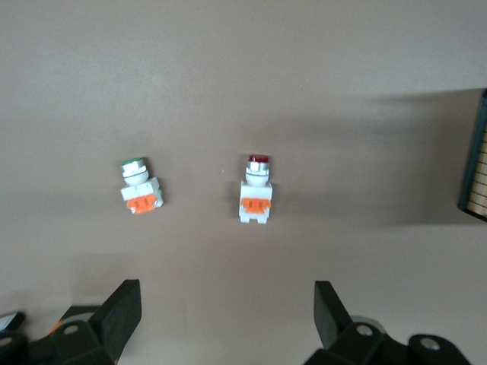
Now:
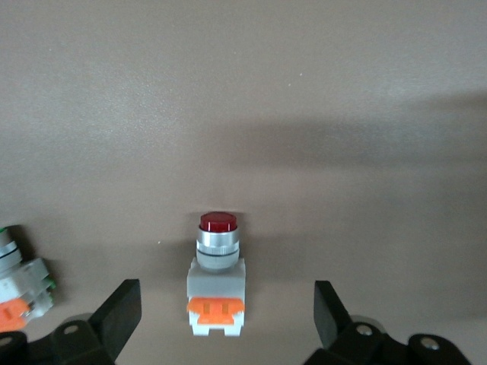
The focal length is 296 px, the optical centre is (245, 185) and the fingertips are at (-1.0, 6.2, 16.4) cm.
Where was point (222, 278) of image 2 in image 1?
[259, 188]
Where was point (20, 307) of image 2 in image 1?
[153, 199]
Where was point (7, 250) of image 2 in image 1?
[144, 169]
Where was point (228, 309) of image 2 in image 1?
[262, 205]
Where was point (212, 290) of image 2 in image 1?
[254, 193]
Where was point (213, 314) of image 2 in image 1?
[253, 207]
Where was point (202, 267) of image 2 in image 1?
[248, 182]
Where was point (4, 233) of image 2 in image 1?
[141, 160]
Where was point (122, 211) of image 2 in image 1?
[203, 151]
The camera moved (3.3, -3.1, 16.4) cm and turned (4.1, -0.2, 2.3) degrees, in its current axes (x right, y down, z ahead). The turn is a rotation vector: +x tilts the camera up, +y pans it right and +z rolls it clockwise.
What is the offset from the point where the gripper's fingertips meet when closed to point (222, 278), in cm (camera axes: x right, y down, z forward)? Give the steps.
Match in image 1: (259, 188)
Lens distortion: small
Without the rotation = (259, 188) rotated by (-4.1, 0.2, -2.3) degrees = (261, 209)
Parallax in y = 209 − 278 = -69 px
Pixels from centre = 209 − 185 = 24 px
Depth = (focal length × move down − pixels from centre × move ahead) ÷ parallax = (296 × (-3.1) − 24 × 16.4) ÷ (-69) = (-917.6 − 393.6) ÷ (-69) = -1311.2 ÷ (-69) = 19.0 cm
Right of the camera = (x − centre x) × depth ÷ focal length = (222 − 245) × 19.0 ÷ 296 = -1.5 cm
Down from the camera = (y − centre y) × depth ÷ focal length = (278 − 185) × 19.0 ÷ 296 = 6.0 cm
Offset = (right, down, depth) − fingertips = (-1.5, 6.0, 19.0) − (-1.0, 6.2, 16.4) = (-0.5, -0.2, 2.6) cm
Between the fingers? no
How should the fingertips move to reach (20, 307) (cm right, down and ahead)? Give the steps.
Match in image 1: (153, 199)
Lens distortion: small
Without the rotation = (153, 199) rotated by (-4.1, 0.2, -2.3) degrees = (155, 224)
Parallax in x = 155 − 20 = 135 px
Pixels from centre = 155 − 245 = -90 px
Depth = (focal length × move right − pixels from centre × move ahead) ÷ parallax = (296 × 3.3 − (-90) × 16.4) ÷ 135 = (976.8 − (-1476)) ÷ 135 = 2452.8 ÷ 135 = 18.2 cm
Right of the camera ≈ -14.0 cm
Down from the camera ≈ 7.6 cm
Offset = (right, down, depth) − fingertips = (-14.0, 7.6, 18.2) − (-1.0, 6.2, 16.4) = (-13.0, 1.4, 1.8) cm
Between the fingers? no
